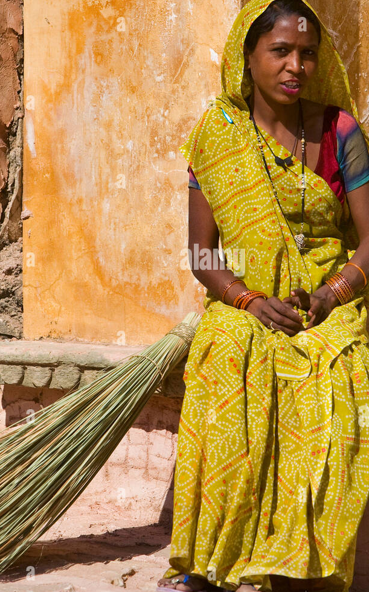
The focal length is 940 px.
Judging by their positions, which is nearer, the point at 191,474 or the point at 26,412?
the point at 191,474

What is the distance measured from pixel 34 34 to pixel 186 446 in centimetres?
210

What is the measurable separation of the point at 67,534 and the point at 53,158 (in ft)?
5.31

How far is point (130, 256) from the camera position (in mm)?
4078

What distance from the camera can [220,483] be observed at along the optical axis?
2.96 m

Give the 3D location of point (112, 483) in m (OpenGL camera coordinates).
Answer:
(-0.31, -0.80, -4.03)

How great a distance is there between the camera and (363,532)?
3.52 meters

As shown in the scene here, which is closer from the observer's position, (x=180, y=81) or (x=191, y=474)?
(x=191, y=474)

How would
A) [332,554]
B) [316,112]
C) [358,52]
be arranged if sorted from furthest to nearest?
[358,52], [316,112], [332,554]

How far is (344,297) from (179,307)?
2.99ft

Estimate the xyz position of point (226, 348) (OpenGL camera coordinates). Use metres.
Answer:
(0.14, -0.17, -3.03)

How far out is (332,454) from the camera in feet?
9.64

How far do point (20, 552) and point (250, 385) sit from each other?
99cm

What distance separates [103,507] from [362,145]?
186cm

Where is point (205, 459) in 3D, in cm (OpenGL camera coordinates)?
(7, -52, -300)

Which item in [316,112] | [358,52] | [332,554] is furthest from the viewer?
[358,52]

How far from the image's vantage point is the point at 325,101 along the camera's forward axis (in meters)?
3.59

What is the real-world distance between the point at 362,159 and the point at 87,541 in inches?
71.2

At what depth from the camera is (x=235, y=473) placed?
2.96 meters

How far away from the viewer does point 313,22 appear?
3.38 meters

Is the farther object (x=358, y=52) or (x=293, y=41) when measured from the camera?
(x=358, y=52)

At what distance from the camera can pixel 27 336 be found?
4.26 m

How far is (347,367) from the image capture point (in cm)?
303
